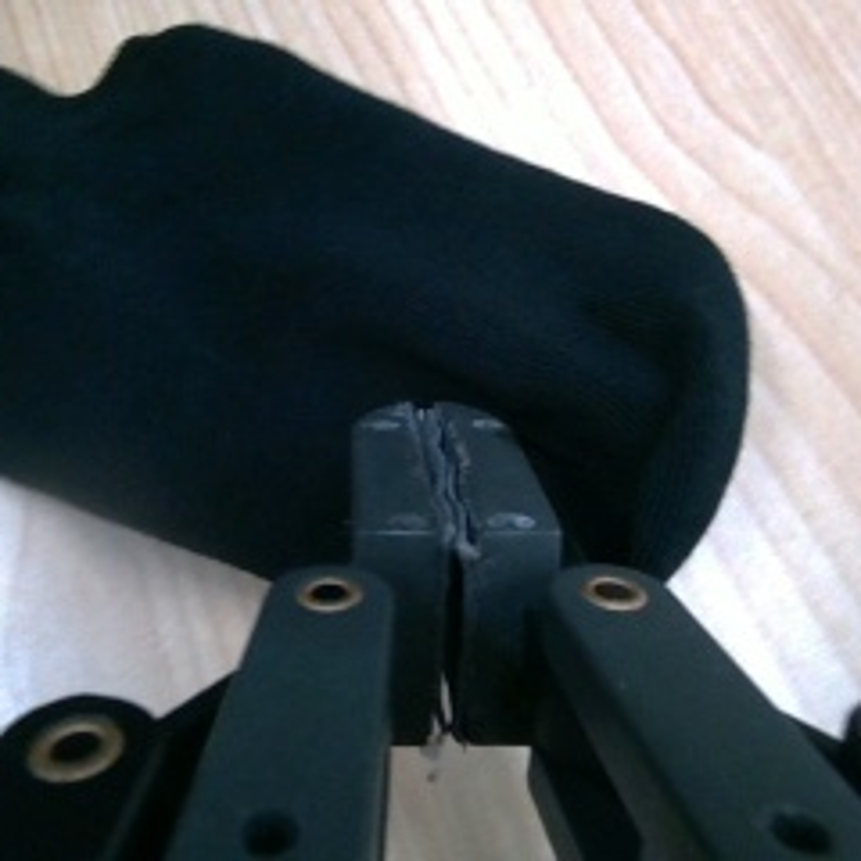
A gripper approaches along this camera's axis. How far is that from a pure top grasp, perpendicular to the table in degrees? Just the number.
21

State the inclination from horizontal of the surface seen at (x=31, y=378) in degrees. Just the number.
9

